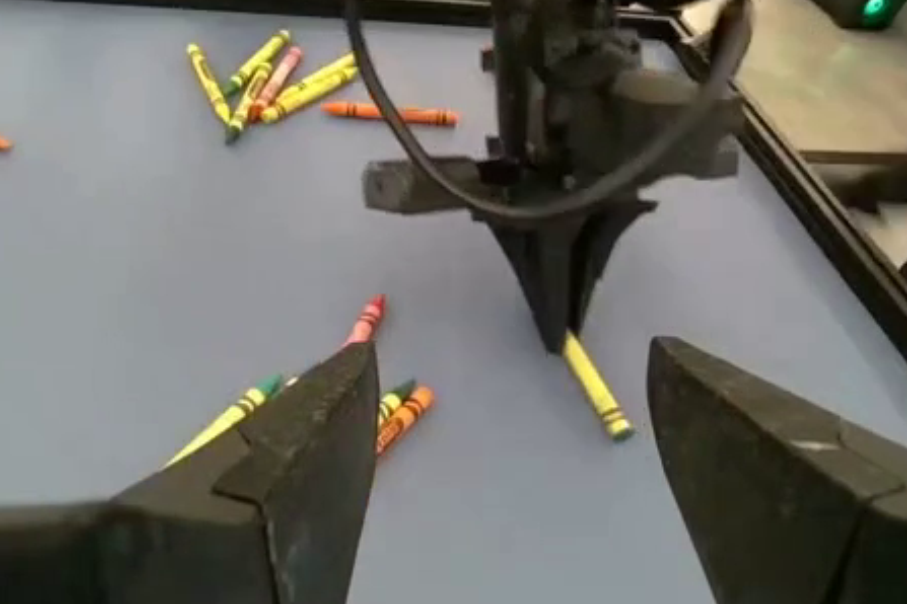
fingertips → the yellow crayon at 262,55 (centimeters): 41.5
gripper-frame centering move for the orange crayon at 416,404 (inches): 1.0 left; 4.0 down
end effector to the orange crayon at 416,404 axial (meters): 0.156
